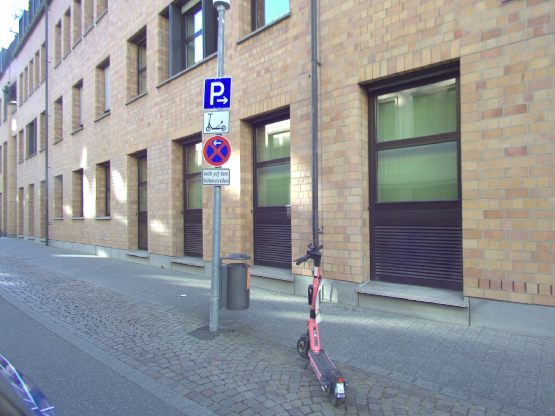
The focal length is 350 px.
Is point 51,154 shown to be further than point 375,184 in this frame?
Yes

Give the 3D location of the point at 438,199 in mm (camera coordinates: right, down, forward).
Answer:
(2372, -118, 4981)

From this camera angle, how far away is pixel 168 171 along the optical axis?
31.9 ft

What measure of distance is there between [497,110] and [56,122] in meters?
20.2

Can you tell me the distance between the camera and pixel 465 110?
4.73m

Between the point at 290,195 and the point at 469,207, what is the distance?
3463 millimetres

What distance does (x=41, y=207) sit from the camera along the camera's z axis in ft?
66.7

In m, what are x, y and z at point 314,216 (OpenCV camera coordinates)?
(0.66, 0.14, 6.06)

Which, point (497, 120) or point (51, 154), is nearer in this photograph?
point (497, 120)

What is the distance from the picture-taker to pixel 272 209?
7.27 metres

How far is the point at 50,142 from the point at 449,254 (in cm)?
2034

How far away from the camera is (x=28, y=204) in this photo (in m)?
22.4

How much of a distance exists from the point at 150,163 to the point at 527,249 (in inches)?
378

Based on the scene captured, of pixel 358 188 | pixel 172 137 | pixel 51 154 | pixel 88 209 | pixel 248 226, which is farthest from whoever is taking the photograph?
pixel 51 154

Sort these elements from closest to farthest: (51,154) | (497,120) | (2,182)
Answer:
(497,120) < (51,154) < (2,182)

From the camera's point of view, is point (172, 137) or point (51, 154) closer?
point (172, 137)

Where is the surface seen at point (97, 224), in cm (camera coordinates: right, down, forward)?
(-691, 62, 1370)

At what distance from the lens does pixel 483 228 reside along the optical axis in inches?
170

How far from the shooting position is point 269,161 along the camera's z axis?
744 centimetres

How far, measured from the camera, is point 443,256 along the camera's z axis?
496 cm

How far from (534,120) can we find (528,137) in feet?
0.65

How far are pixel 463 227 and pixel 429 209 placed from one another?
1.76 feet

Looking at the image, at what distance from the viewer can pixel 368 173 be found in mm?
5591
